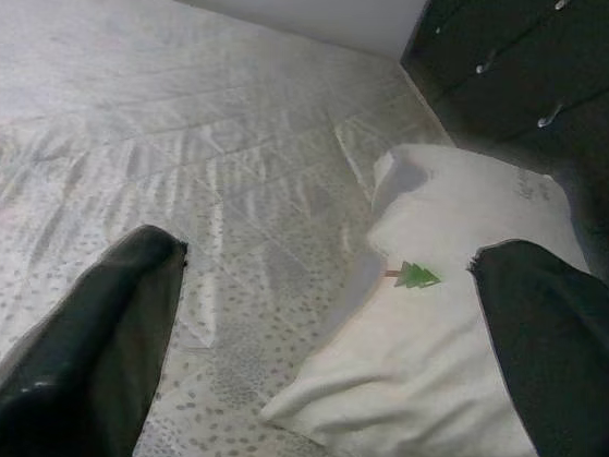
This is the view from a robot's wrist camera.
(1) Straight-line distance, the spot at pixel (358,99) to the spot at pixel (107,107)? Report lengths in mm.
Solution: 604 millimeters
(2) i need the depth for the spot at pixel (75,12)
Report lengths in mm.
Solution: 1001 millimeters
(3) How far apart are the spot at pixel (50,151) and the spot at pixel (75,12) in real space, point to point? Report lengths in mm.
Solution: 539 millimeters
(4) Find the depth of the spot at pixel (358,99). Report lengths in mm.
Solution: 1120 millimeters
(5) Give the depth of the spot at pixel (107,107) relative to the camera. Report lengths in mm.
Solution: 770 millimeters
(6) distance camera the spot at pixel (50,151)
Report lengths in mm.
Solution: 645 millimeters
(7) the camera and the spot at pixel (297,348) more than 330 millimeters apart?
Solution: Yes
